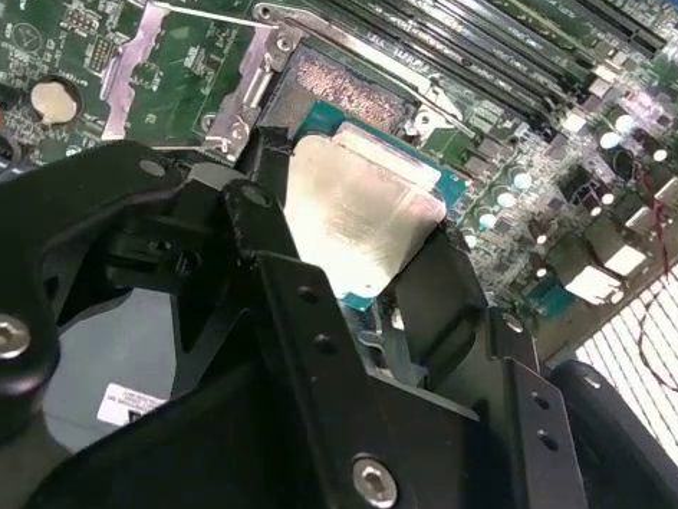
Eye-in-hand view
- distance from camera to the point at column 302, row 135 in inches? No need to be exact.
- Approx. 5 inches
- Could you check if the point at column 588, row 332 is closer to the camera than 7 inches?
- No
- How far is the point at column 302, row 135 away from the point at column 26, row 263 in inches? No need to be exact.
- Approx. 3 inches
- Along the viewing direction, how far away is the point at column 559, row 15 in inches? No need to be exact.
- Approx. 9 inches
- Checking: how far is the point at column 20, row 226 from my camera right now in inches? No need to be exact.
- Approx. 3 inches
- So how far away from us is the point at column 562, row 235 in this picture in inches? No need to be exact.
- Approx. 12 inches
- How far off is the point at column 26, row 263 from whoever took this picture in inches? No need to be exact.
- Approx. 3 inches
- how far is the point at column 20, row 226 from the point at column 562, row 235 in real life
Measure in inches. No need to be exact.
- Approx. 11 inches
